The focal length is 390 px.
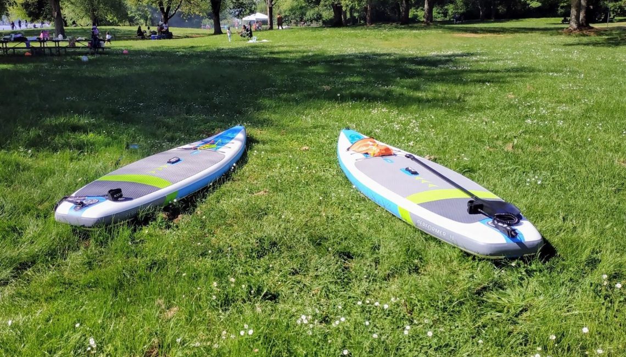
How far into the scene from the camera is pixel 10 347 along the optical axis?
242cm

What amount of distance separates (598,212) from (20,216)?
19.0 feet

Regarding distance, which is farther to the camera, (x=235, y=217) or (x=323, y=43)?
(x=323, y=43)

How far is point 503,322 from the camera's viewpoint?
2732 millimetres

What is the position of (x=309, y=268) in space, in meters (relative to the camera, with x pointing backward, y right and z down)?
(-3.28, -0.03, 0.77)

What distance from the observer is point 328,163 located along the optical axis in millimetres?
5496

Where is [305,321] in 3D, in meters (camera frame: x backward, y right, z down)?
(-2.72, -0.06, 1.01)

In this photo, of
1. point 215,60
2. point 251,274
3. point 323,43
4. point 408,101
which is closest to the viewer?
point 251,274

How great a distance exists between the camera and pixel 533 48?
1806cm

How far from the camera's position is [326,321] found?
2777 mm

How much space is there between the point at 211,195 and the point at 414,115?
4.68 metres

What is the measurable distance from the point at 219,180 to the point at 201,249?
5.03 feet

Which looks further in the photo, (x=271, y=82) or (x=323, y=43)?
(x=323, y=43)

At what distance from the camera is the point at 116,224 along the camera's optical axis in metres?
3.65

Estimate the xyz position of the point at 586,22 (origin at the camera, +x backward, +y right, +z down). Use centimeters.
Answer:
(-2516, 1779, -1016)

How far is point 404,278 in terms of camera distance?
316 centimetres

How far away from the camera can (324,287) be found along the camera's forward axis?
3070 mm

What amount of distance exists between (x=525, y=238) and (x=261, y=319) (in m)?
2.22

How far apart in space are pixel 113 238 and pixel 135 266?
0.51 metres

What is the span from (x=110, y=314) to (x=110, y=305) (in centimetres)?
9

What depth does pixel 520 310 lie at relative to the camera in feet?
9.20

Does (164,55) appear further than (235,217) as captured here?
Yes

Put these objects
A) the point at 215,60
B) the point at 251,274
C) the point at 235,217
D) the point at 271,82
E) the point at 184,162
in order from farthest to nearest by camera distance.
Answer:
the point at 215,60 > the point at 271,82 > the point at 184,162 > the point at 235,217 > the point at 251,274
